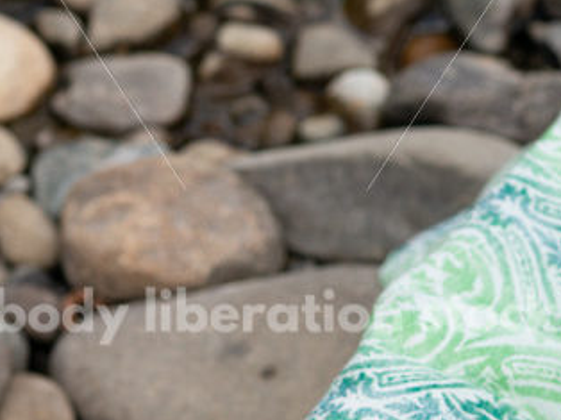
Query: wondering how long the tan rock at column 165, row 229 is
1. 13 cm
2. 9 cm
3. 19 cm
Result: 1. 13 cm
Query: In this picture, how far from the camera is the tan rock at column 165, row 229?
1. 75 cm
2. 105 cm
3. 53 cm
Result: 2. 105 cm
